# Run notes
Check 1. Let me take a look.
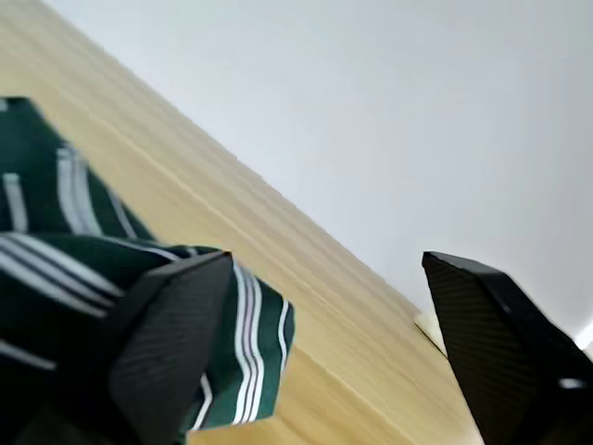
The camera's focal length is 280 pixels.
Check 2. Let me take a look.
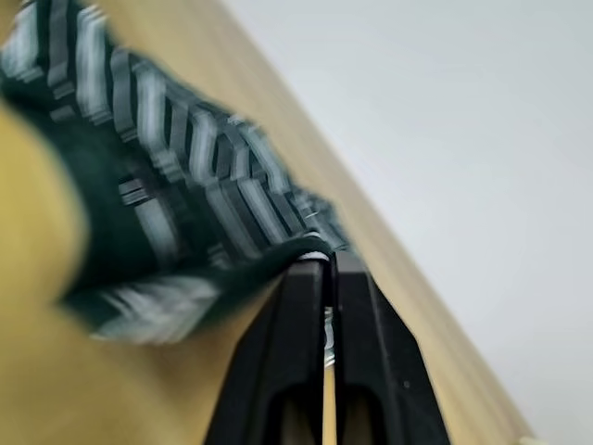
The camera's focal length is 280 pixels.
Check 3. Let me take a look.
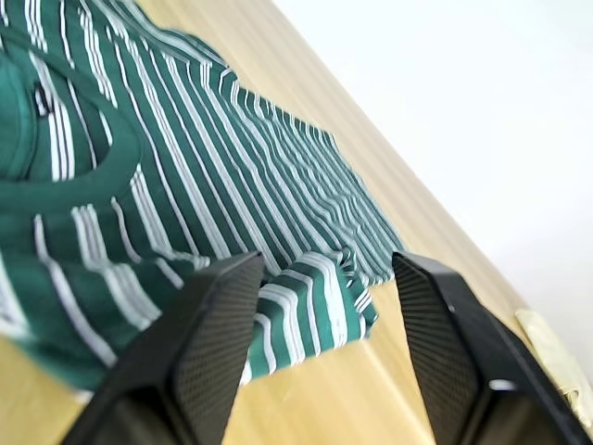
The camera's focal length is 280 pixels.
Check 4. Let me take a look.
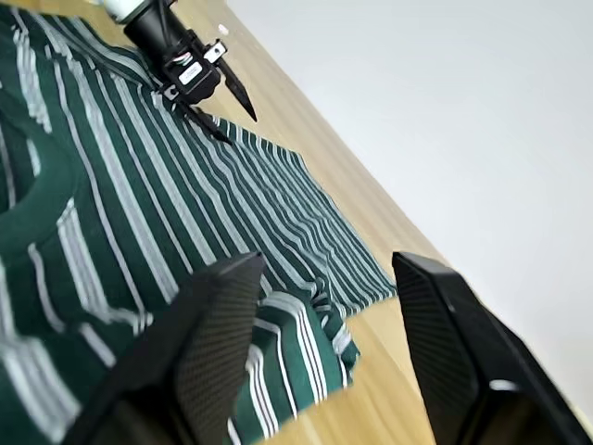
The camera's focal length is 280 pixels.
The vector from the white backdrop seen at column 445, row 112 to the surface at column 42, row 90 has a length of 67.5 cm.
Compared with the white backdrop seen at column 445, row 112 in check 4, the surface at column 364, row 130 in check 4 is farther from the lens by 9.9 cm.
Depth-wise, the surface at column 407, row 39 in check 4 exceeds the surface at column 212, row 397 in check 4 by 58.6 cm.
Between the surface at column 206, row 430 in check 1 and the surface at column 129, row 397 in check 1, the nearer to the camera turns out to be the surface at column 129, row 397 in check 1.
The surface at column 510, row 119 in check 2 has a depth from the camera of 49.6 cm.
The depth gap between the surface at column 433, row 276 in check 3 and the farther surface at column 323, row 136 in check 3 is 38.2 cm.
